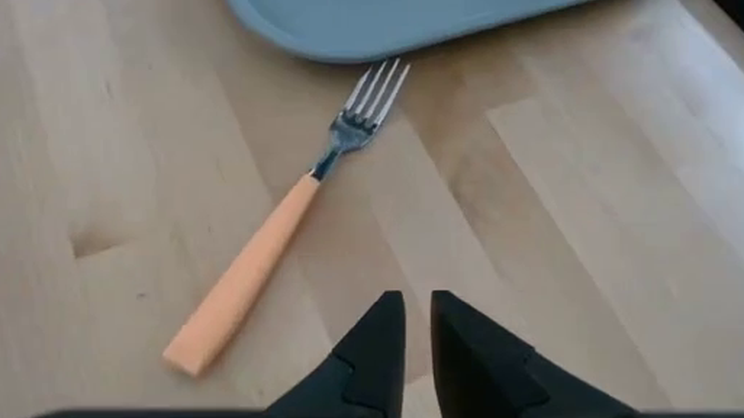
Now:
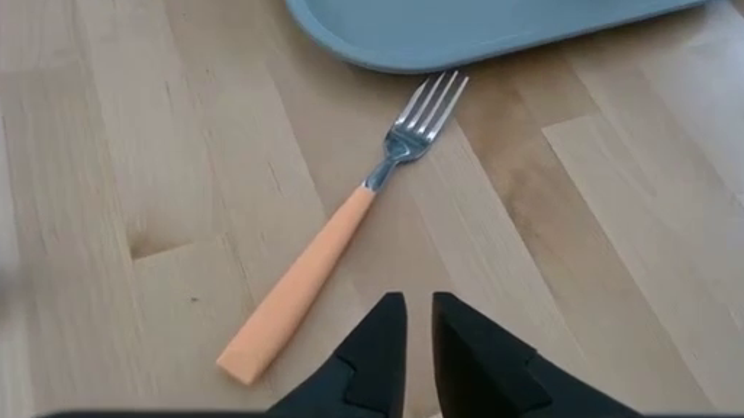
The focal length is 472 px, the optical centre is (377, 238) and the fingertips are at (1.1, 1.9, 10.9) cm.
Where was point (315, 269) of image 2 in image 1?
[262, 258]
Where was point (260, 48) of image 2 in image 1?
[205, 44]
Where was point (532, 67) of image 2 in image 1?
[474, 51]
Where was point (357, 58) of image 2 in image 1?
[300, 51]
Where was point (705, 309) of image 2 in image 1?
[649, 285]
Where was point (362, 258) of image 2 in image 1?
[310, 245]
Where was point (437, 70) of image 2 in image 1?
[378, 58]
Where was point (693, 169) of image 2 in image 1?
[633, 147]
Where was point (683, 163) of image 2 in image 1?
[623, 142]
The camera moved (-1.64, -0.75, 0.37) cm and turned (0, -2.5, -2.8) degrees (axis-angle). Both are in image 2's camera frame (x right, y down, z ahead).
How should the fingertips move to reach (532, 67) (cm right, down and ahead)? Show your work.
Match in image 1: (474, 51)
Lens distortion: small
Without the rotation = (474, 51) rotated by (0, 2.5, 2.8) degrees = (505, 55)
Disparity in x = 505 - 532 = -27 px
Pixels from centre = 505 - 377 = 128 px
Depth = (focal length * move right - pixels from centre * move ahead) / disparity = (472 * (-1.64) - 128 * 0.37) / (-27) = (-774.08 - 47.36) / (-27) = -821.44 / (-27) = 30.4 cm
Right of the camera = (x - centre x) * depth / focal length = (532 - 377) * 30.4 / 472 = 10.0 cm
Down from the camera = (y - centre y) * depth / focal length = (67 - 238) * 30.4 / 472 = -11.0 cm
Offset = (right, down, depth) - fingertips = (10.0, -11.0, 30.4) - (1.1, 1.9, 10.9) = (8.9, -12.9, 19.5) cm
Is that point where the fingertips would close? no
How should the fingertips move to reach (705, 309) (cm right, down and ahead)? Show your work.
Match in image 1: (649, 285)
Lens distortion: small, but the parallax is too slight for a reliable depth
Estimated depth: about 24.6 cm
Right of the camera: about 17.3 cm
Down from the camera: about 3.8 cm
Offset = (right, down, depth) - fingertips = (17.3, 3.8, 24.6) - (1.1, 1.9, 10.9) = (16.2, 1.9, 13.7) cm
Is that point where the fingertips would close? no
